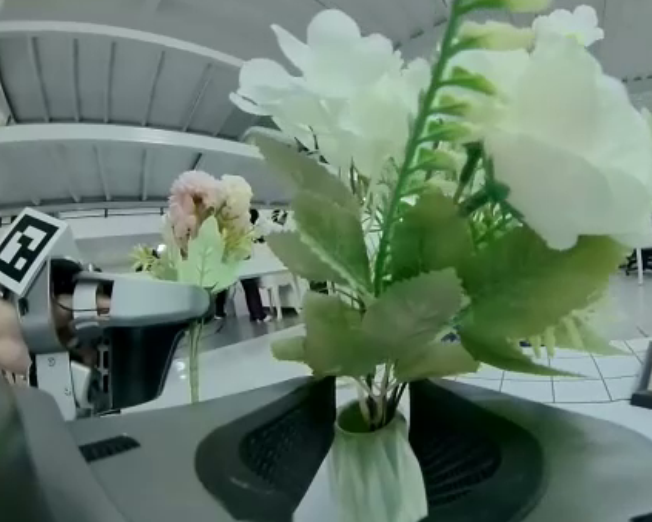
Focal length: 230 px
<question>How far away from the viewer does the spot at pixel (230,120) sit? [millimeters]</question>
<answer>~1201 millimeters</answer>
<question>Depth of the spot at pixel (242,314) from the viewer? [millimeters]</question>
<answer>~4122 millimeters</answer>
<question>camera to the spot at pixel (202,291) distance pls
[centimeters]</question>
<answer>~18.5 centimeters</answer>
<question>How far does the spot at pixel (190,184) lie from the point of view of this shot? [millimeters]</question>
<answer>~245 millimeters</answer>
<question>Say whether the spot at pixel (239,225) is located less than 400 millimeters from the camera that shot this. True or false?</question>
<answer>true</answer>
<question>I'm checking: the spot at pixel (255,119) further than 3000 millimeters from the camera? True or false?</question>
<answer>false</answer>
